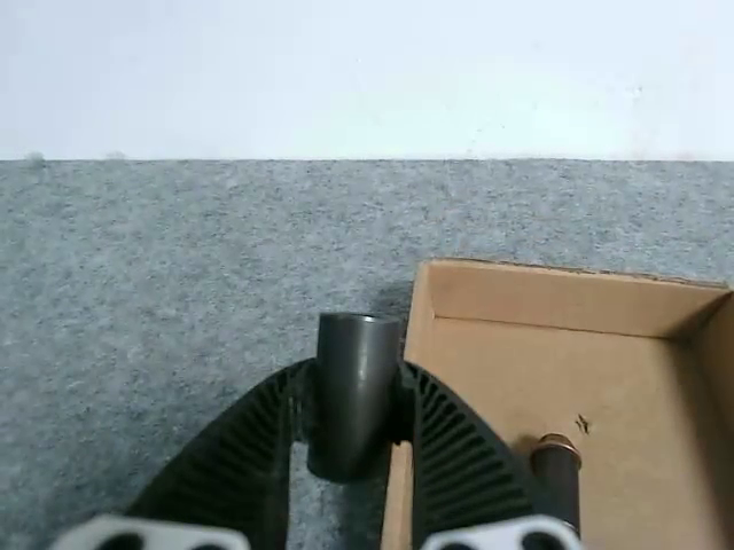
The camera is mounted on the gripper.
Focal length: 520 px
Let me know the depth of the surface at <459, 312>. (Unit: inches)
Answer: Approximately 10.9 in
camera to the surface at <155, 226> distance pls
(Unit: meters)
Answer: Approximately 0.343 m
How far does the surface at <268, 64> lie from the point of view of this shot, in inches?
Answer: Approximately 14.0 in
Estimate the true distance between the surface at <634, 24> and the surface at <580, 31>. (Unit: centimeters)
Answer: Approximately 3.5 cm
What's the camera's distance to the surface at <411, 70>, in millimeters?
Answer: Approximately 360 mm
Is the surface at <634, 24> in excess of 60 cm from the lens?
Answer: No
